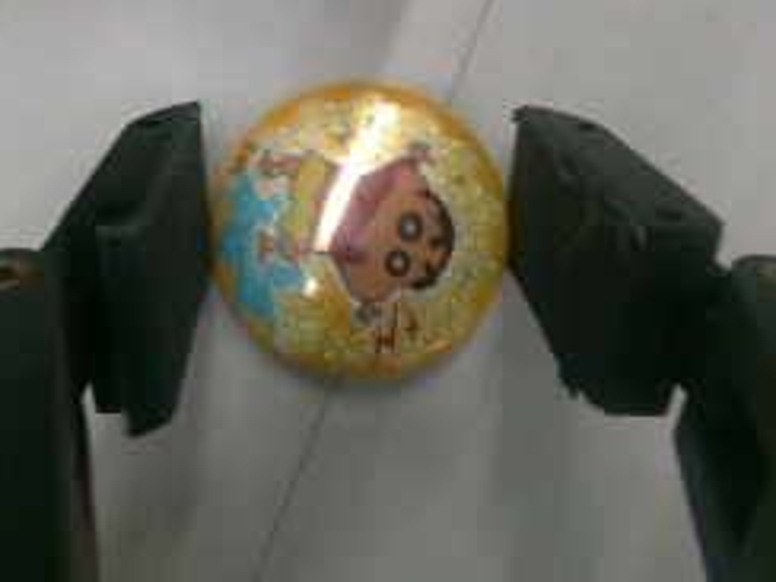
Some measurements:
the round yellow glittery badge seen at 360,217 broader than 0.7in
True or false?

True

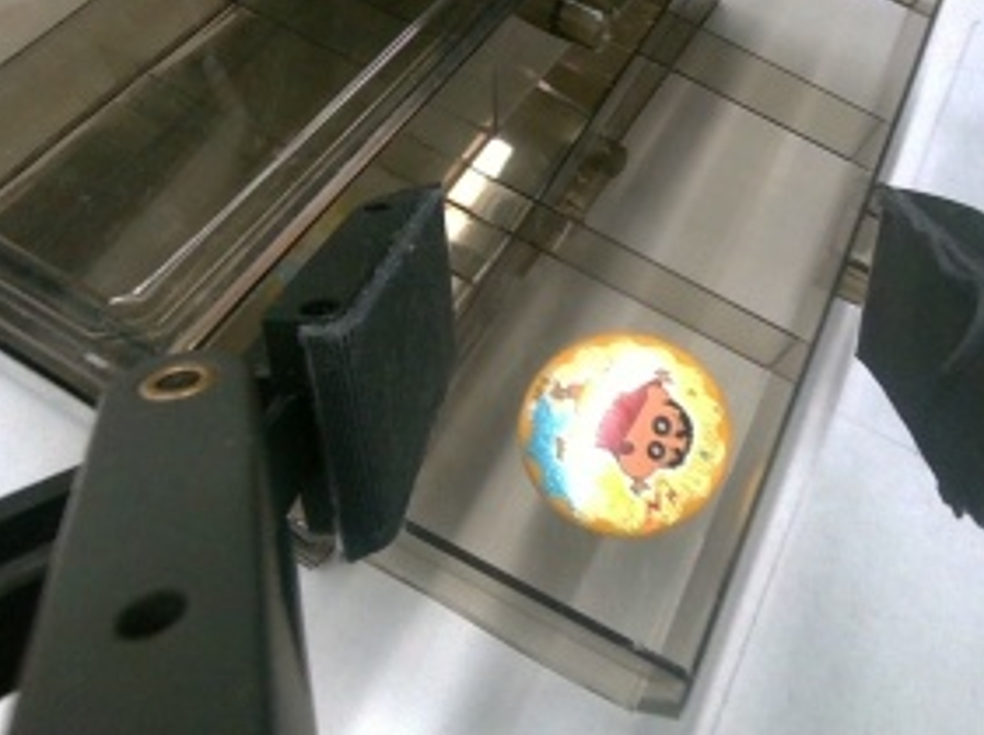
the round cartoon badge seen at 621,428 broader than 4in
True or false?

False

